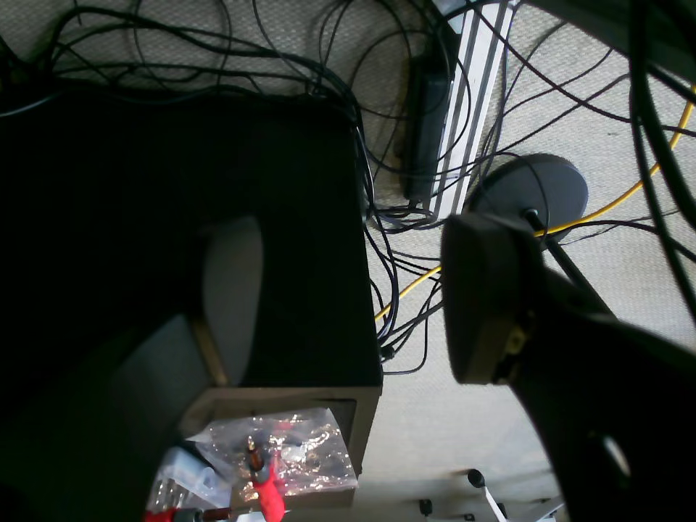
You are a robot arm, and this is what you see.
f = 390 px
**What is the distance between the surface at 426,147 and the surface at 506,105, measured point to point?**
Straight line: 14.1 cm.

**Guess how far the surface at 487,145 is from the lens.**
Somewhere near 64.6 cm.

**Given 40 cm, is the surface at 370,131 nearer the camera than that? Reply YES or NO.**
NO

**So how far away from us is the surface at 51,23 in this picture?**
54.6 cm, roughly.

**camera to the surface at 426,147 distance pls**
61.7 cm.

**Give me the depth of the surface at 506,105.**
Looks like 60.9 cm.

